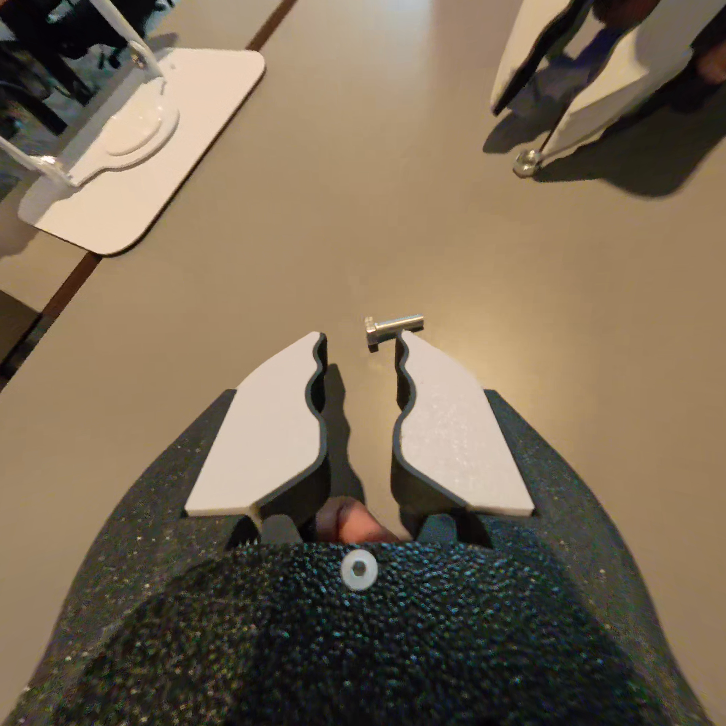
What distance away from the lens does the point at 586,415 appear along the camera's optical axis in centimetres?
13.1

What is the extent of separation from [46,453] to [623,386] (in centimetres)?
31.2

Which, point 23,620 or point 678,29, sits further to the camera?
point 23,620

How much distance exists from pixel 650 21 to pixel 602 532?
0.20 m

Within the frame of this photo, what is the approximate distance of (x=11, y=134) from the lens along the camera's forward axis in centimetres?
214.5

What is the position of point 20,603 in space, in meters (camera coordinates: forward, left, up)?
(0.159, 0.178, -0.125)

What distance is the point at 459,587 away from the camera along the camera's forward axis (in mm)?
48

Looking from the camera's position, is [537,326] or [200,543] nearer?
[200,543]

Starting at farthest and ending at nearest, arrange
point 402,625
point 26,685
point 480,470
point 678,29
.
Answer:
1. point 26,685
2. point 678,29
3. point 480,470
4. point 402,625

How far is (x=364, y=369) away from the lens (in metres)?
0.16

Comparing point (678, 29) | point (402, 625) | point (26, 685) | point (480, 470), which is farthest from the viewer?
point (26, 685)

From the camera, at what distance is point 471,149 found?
19.1cm

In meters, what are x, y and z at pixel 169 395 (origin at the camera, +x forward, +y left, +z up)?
(0.181, 0.115, -0.019)

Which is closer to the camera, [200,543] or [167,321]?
[200,543]

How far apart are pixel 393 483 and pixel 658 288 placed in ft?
0.52

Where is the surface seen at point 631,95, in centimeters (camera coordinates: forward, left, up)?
(13.5, -11.8, 11.8)

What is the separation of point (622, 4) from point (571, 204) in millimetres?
104

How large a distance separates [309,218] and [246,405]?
0.16m

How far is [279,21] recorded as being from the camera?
302 mm

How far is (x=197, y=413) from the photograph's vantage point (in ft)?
0.57

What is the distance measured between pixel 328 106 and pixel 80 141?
9.59 inches

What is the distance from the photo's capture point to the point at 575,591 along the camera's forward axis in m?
0.05

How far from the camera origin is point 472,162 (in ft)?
0.62
